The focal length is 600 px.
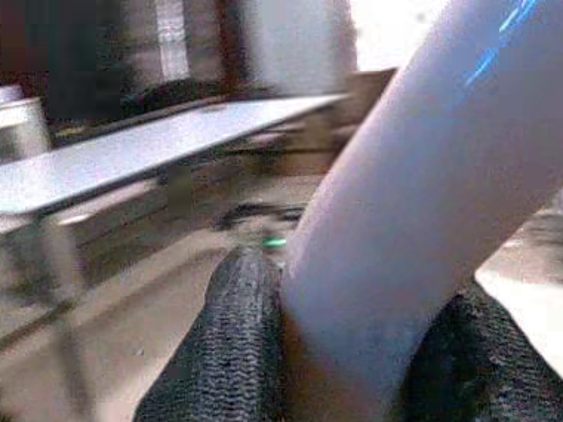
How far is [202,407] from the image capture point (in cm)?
6.1

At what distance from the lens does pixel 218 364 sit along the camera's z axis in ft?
0.22

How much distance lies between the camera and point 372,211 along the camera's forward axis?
0.07m

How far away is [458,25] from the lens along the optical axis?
0.220 feet

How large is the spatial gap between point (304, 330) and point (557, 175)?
36 mm

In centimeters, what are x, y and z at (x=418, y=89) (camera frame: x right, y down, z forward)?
(1.6, -1.4, 6.9)

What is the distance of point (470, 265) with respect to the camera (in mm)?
71

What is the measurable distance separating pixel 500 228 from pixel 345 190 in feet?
0.06

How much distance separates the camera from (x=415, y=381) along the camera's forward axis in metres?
0.07

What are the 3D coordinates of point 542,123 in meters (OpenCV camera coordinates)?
(0.028, -0.009, 0.065)

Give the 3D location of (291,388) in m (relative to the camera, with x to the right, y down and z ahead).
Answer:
(0.001, 0.025, 0.083)

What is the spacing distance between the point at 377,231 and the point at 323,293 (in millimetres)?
11

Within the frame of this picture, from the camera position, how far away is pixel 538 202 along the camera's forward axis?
0.231 ft

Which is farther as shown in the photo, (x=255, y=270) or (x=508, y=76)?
(x=255, y=270)

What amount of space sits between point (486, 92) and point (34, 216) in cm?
123.4

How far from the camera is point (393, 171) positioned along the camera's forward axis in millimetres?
69

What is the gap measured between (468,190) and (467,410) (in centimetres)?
2.4

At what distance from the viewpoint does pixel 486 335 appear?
71 mm
